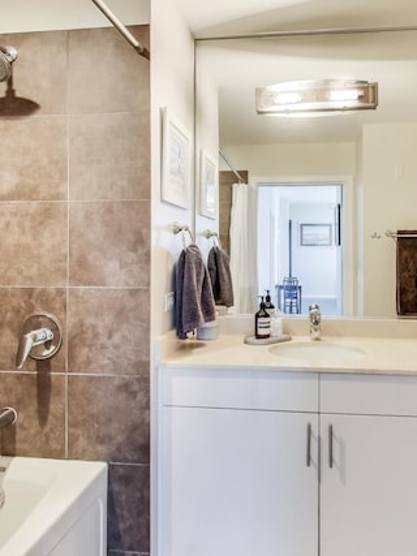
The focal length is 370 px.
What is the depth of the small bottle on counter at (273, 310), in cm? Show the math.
Opposite edges: (268, 289), (277, 336)
Actual size ≈ 23.4 cm
Apparent size = √((277 − 268)² + (336 − 289)²) = 48 px
Distance = focal length × actual size / apparent size = 370 × 23.4 / 48 = 180.4 cm
